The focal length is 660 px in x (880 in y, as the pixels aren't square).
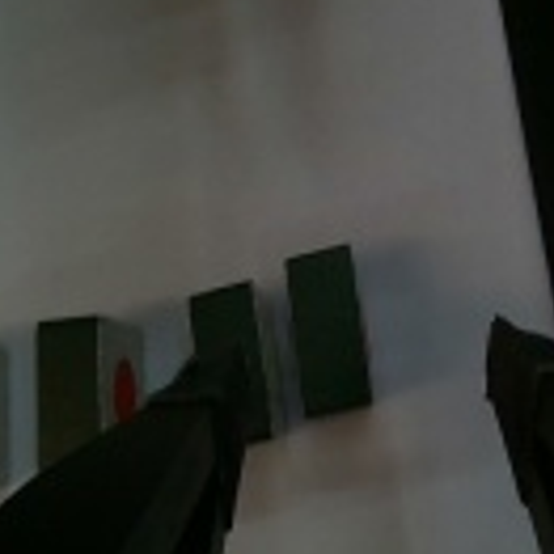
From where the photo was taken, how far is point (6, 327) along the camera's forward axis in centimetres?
24.4

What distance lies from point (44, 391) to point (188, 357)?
0.05 meters

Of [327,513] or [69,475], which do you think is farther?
[327,513]

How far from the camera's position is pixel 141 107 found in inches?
9.63

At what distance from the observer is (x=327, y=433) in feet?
0.73

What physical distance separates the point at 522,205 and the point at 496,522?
0.08 meters

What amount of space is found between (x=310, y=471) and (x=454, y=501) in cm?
4.9

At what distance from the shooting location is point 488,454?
21.5cm

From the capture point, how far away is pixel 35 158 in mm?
249

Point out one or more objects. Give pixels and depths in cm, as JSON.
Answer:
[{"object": "board", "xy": [260, 2], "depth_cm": 24.2}]

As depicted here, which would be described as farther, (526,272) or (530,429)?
(526,272)

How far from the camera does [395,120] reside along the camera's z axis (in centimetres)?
23.0

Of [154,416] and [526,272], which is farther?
[526,272]

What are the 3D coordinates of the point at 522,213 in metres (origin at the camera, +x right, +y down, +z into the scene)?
(0.084, -0.016, 0.220)

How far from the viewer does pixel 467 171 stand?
8.81 inches

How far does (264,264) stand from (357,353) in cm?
5.1

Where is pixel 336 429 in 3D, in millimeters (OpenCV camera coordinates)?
(20, 39, 223)

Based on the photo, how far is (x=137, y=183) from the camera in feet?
0.79
